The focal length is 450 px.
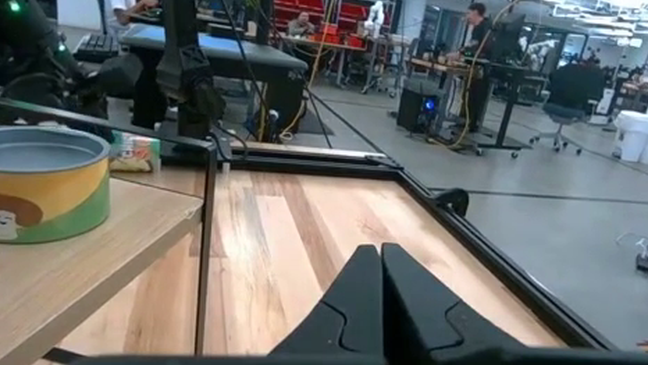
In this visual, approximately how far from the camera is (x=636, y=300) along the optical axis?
2.428m

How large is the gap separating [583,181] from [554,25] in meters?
1.920

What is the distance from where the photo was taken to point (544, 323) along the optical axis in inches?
18.15

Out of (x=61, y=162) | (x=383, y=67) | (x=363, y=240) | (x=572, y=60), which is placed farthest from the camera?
(x=383, y=67)

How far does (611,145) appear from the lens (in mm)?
5451

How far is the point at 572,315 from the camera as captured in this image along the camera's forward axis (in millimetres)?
458

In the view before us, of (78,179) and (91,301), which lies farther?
(78,179)

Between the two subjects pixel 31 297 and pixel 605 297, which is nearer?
pixel 31 297

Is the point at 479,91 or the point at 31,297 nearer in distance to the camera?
the point at 31,297

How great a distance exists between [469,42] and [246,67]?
4650 millimetres

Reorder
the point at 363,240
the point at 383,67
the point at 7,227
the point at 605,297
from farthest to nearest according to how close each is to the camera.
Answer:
the point at 383,67, the point at 605,297, the point at 363,240, the point at 7,227

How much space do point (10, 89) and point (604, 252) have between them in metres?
3.407

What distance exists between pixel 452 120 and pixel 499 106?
2.182 ft

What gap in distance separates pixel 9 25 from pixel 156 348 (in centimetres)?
39.3

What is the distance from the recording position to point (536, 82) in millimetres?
5312

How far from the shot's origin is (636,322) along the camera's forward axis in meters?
2.210

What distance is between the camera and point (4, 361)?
0.443 ft

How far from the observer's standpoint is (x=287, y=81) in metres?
1.281

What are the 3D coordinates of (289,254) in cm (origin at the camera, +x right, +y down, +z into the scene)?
(-3.9, 8.4, 52.7)

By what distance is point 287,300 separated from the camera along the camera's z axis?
44.0cm

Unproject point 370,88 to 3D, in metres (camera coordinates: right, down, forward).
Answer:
(0.633, -1.264, 6.086)

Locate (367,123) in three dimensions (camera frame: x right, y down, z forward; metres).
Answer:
(0.552, -0.737, 5.640)

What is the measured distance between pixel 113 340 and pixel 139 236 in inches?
7.20
